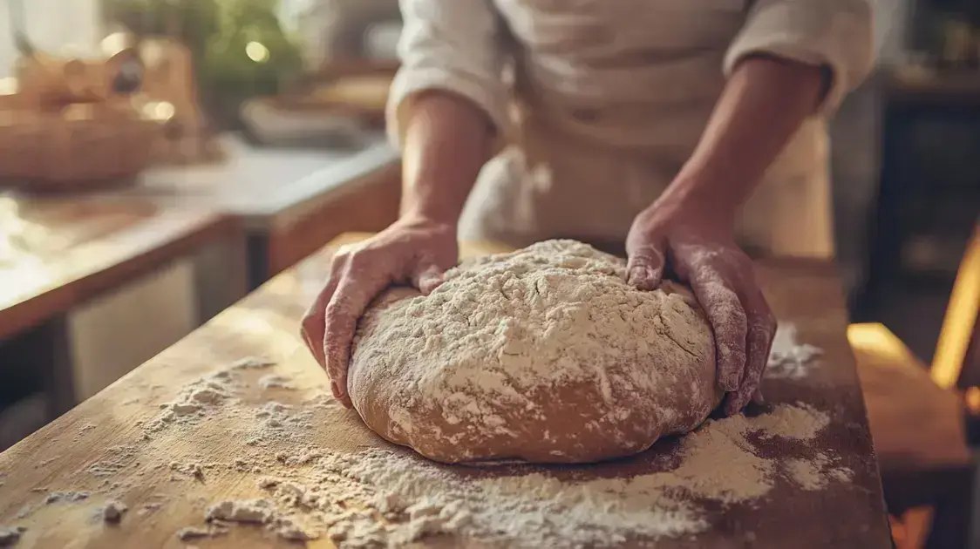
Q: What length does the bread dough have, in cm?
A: about 28.0 cm
